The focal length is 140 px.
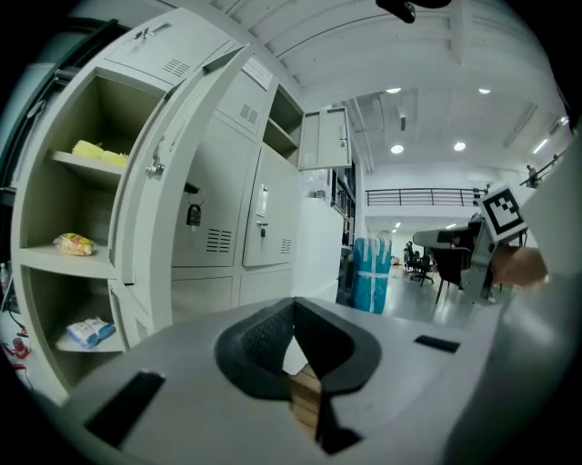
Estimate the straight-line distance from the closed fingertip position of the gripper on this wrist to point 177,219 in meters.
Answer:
0.317

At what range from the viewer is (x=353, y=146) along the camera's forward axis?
4.447m

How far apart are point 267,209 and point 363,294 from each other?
1.495m

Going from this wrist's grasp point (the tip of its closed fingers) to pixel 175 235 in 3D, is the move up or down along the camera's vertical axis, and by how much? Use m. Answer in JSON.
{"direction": "up", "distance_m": 0.042}

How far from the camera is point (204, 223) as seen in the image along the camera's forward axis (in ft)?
1.021

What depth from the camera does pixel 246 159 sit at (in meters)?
0.403

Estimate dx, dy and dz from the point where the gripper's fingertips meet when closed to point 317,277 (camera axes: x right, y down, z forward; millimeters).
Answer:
(134, 206, 615)

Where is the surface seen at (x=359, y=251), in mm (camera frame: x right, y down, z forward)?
(775, 237, 1469)

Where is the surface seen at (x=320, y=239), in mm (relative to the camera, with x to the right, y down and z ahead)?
(152, 47, 721)

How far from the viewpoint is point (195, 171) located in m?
0.283

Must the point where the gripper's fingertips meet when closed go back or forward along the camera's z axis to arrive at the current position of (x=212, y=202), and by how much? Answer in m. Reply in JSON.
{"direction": "forward", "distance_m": 0.216}

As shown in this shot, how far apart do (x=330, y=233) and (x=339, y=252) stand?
26.4 cm

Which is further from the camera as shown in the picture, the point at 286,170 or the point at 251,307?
the point at 286,170

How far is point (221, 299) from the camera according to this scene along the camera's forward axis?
34.5 centimetres

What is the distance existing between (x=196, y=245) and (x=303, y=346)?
1.069 ft

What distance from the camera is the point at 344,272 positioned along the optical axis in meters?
1.663

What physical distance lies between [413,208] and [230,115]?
22.740 ft

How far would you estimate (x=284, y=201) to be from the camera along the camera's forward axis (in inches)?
21.79

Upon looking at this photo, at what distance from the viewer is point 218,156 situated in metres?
0.328

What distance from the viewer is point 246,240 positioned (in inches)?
16.34

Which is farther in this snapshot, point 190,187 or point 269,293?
point 269,293

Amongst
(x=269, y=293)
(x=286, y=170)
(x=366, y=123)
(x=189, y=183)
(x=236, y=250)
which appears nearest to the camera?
(x=189, y=183)

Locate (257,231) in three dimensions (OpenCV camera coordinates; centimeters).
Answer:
(-11.3, 0.2, 44.5)

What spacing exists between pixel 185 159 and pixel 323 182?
994 millimetres

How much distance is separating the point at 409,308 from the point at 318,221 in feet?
6.547

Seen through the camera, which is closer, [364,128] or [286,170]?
[286,170]

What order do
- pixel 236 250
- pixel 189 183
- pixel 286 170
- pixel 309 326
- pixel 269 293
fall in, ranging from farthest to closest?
pixel 286 170 → pixel 269 293 → pixel 236 250 → pixel 189 183 → pixel 309 326
